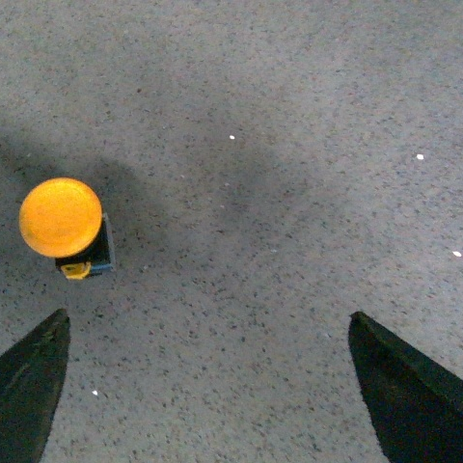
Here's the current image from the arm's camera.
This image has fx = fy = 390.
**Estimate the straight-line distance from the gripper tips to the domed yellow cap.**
9.3 centimetres

